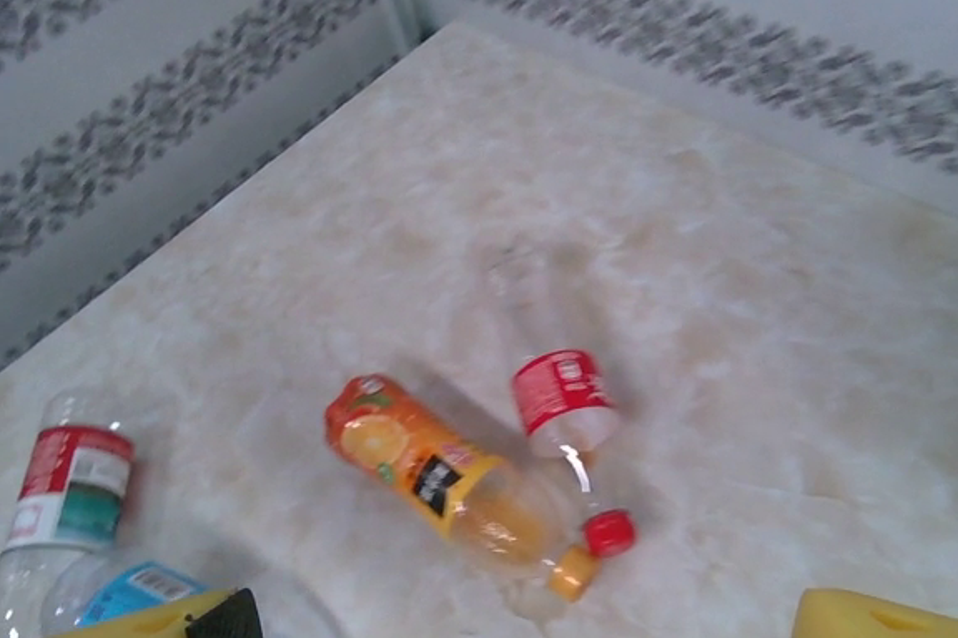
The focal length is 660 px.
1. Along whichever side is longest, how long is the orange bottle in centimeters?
20.1
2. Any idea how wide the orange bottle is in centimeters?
5.4
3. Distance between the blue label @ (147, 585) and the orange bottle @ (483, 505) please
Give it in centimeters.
20.6
